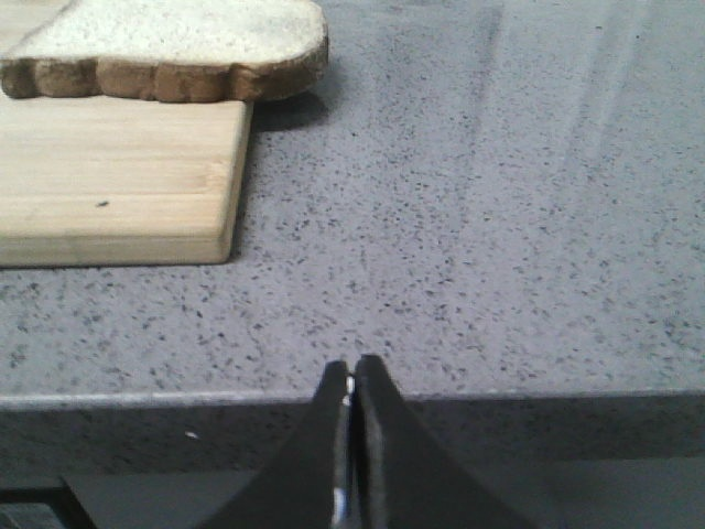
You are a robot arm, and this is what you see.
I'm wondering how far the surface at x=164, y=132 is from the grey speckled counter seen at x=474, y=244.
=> Roughly 0.135 m
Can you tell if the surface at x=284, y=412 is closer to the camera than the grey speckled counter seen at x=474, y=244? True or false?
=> True
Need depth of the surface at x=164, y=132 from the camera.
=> Roughly 0.228 m
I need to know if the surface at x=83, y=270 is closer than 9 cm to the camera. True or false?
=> False
